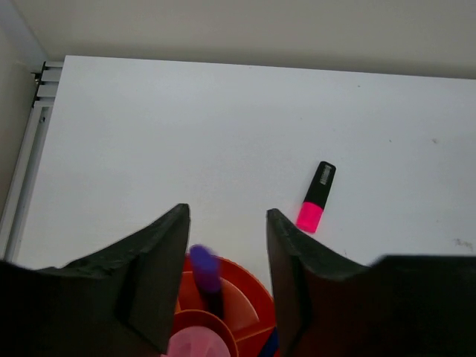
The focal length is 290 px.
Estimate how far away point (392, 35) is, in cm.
46.0
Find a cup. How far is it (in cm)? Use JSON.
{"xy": [256, 299], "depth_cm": 23.7}
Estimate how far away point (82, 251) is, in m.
0.315
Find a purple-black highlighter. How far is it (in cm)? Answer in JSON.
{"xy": [204, 268], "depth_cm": 21.0}
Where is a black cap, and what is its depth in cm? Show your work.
Location: (317, 196)
Edges: (312, 180), (329, 187)
Apparent size = sqrt((329 - 312)^2 + (187 - 180)^2) = 18 px
Real size: about 2.4 cm
Depth = focal length * real size / apparent size = 290 * 2.4 / 18 = 38.7 cm
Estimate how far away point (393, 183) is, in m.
0.417
